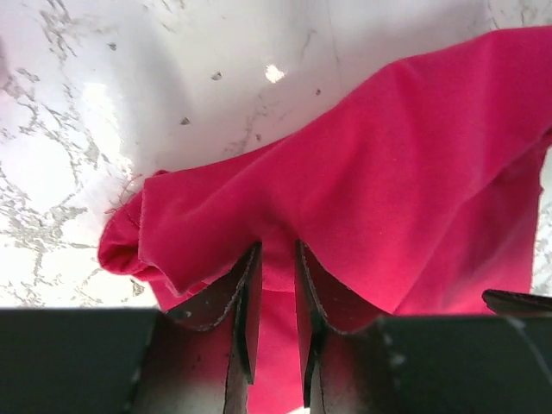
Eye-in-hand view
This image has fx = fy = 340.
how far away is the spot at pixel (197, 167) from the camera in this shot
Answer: 14.9 cm.
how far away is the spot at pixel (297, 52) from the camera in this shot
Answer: 14.2 cm.
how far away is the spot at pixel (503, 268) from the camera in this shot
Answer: 19.6 cm.
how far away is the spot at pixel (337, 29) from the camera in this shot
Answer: 14.2 cm.
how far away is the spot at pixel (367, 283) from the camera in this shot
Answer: 16.2 cm.
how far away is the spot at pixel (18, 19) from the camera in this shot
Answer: 11.1 cm.
